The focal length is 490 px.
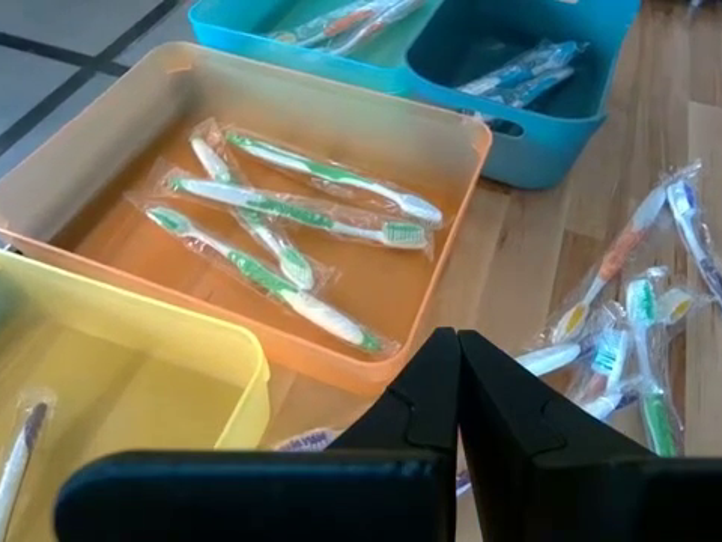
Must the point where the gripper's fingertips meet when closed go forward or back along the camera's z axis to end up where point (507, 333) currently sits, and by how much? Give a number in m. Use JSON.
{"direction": "forward", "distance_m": 0.189}

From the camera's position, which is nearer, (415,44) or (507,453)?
(507,453)

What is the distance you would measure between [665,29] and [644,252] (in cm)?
31.4

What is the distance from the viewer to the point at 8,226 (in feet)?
1.005

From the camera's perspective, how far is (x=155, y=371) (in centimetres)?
29.5

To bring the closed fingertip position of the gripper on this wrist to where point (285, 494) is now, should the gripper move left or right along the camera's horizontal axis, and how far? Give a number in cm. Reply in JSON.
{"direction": "left", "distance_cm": 2.7}

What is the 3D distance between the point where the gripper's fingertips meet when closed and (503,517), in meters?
0.043

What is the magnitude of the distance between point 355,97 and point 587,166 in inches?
7.56

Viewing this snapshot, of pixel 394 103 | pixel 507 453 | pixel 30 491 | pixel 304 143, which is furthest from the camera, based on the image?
pixel 304 143

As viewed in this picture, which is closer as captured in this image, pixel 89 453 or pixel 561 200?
pixel 89 453

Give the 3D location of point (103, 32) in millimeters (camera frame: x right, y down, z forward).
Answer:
(-1048, -975, 2097)

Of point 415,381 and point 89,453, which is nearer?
point 415,381

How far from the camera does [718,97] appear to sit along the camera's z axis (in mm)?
417

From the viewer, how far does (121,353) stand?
0.995ft

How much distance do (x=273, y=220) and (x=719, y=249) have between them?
1.045ft

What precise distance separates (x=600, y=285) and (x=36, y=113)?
204.4 centimetres

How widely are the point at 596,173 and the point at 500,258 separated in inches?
4.74

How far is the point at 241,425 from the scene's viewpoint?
0.728 ft

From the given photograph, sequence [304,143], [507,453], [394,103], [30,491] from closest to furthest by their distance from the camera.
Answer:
[507,453]
[30,491]
[394,103]
[304,143]

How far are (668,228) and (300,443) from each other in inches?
11.47

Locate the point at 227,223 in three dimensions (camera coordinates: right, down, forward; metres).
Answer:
(-0.092, -0.033, 0.351)

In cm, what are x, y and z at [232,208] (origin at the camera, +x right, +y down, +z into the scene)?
(-8.8, -4.3, 34.9)

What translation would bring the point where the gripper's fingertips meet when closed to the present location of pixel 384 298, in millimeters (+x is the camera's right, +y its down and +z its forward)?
(-6, -2, 207)

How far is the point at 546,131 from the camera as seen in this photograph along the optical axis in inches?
11.88

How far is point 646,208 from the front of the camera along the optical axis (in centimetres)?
34.3

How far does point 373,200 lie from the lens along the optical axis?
13.70 inches

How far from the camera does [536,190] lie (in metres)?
0.364
